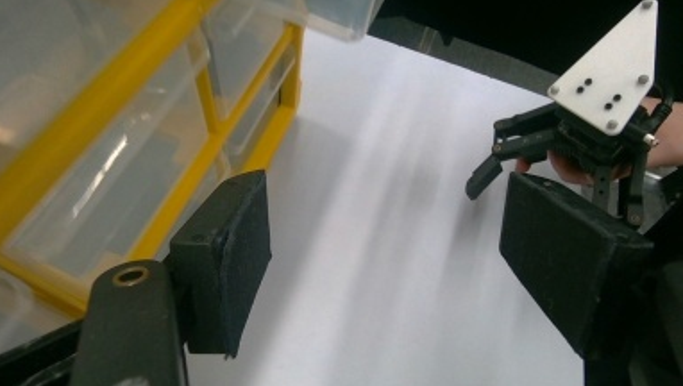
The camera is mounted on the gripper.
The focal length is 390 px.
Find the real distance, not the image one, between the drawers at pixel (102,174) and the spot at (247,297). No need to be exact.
100 mm
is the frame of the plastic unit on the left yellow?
yes, the frame on the left is yellow.
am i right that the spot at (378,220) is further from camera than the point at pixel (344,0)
yep
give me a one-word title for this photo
grippers
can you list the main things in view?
two black grippers, a yellow-framed clear plastic unit, a white surface, part of a hand
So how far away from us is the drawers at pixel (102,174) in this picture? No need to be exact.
149 mm
